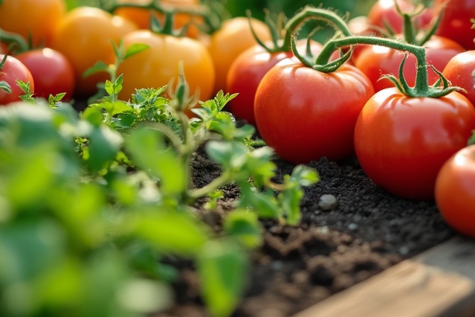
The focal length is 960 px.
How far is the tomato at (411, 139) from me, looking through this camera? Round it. About 0.59m
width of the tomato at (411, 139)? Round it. About 0.07m
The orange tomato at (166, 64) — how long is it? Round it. About 0.07m
